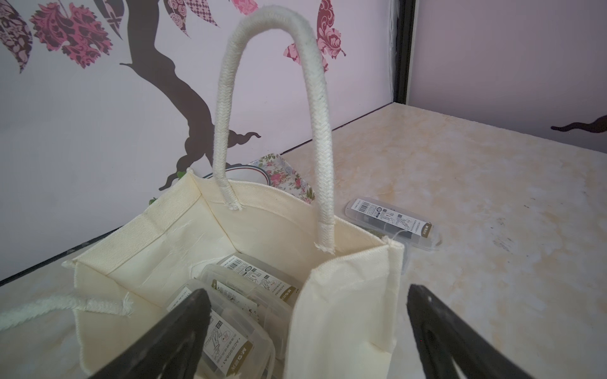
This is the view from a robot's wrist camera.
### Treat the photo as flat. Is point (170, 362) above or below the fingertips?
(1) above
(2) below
2

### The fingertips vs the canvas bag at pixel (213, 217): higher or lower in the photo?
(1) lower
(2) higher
1

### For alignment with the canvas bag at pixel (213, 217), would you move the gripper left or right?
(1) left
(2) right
1

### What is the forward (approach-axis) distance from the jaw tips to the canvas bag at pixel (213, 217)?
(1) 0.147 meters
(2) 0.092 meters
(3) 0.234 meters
1

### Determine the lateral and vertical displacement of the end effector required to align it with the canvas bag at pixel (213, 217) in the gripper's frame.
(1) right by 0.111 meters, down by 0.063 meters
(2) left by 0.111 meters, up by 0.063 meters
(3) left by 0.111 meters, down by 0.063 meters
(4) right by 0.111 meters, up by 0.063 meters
3

